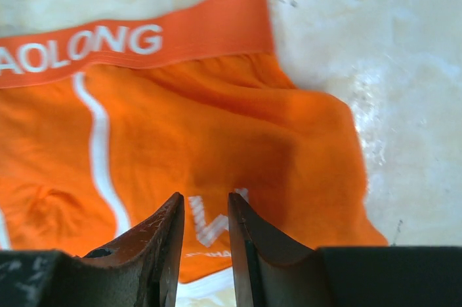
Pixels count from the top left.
Compared with the jaws, the underwear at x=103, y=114 is off to the left.
The axial distance from the jaws to the underwear is 5 centimeters.
